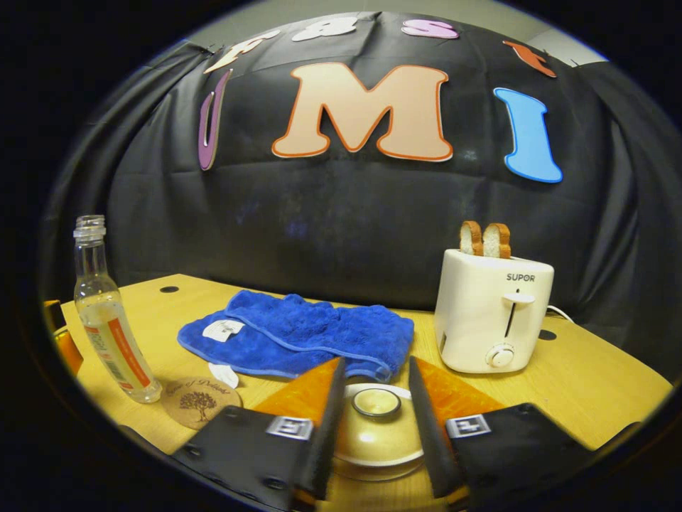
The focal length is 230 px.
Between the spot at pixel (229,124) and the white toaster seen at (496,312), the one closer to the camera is the white toaster seen at (496,312).
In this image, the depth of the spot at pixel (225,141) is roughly 47.5cm.
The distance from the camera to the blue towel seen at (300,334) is 30.3cm.
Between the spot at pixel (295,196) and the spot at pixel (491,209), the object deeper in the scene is the spot at pixel (295,196).
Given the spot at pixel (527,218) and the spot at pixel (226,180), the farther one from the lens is the spot at pixel (226,180).
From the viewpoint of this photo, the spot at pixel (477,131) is 35.5cm away.
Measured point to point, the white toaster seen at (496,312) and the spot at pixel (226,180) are 62.7cm apart.
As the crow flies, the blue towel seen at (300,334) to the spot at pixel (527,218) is 50.9cm.
